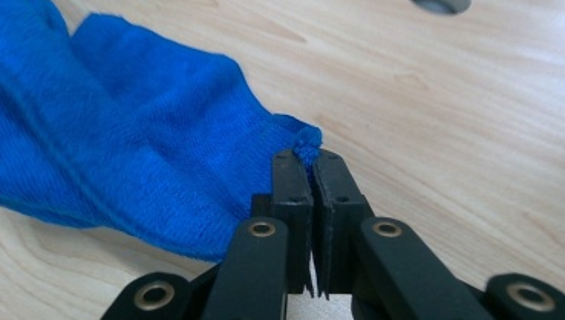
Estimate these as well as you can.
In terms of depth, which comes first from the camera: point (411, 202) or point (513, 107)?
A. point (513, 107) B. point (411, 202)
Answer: B
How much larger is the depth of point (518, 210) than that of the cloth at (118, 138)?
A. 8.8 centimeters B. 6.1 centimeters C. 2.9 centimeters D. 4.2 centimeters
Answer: C
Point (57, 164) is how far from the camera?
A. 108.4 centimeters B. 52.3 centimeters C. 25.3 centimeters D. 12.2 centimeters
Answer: D
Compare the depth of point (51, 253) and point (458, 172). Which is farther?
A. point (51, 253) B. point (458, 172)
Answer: B
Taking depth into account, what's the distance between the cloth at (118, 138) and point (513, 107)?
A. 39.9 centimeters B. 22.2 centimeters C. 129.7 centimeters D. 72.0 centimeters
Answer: B
